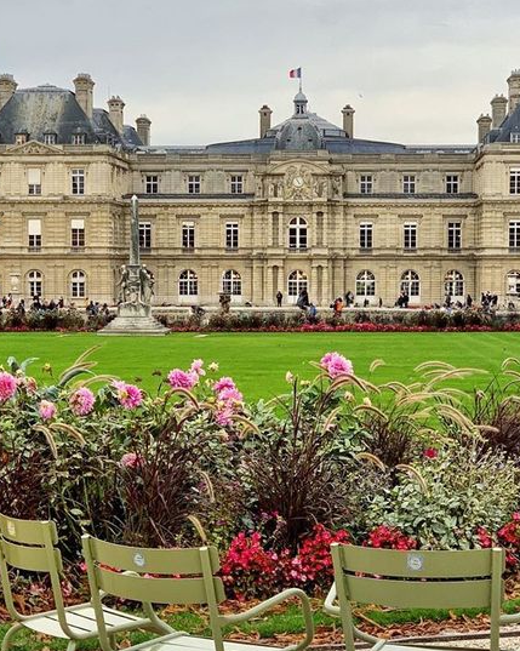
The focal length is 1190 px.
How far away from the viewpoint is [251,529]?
26.0ft

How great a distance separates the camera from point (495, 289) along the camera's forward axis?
2743 inches

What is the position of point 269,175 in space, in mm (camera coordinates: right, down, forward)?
(585, -8973, 71804)

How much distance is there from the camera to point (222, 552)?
300 inches

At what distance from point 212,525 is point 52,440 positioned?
1.18 meters

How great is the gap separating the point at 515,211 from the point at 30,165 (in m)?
28.7

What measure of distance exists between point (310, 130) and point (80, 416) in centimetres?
6600

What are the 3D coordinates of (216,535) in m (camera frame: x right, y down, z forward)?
(-0.29, 1.37, 7.74)

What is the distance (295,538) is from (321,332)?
30283 mm

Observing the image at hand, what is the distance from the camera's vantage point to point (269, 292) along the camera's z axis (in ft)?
236

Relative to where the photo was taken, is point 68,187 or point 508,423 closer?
point 508,423

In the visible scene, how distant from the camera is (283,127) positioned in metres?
74.5

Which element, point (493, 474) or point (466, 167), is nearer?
point (493, 474)

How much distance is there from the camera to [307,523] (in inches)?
312

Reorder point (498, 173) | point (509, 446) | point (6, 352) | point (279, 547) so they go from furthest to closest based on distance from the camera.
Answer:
point (498, 173)
point (6, 352)
point (509, 446)
point (279, 547)

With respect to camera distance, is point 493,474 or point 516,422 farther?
point 516,422

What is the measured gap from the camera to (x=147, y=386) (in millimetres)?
19270

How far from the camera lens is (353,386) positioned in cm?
952

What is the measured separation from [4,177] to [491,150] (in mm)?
28807

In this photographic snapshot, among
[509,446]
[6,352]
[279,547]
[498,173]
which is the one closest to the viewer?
[279,547]

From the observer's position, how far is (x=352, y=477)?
8373 millimetres

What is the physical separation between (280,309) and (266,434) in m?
34.5

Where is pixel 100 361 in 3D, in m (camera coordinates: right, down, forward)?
(-3.32, 0.76, 24.82)
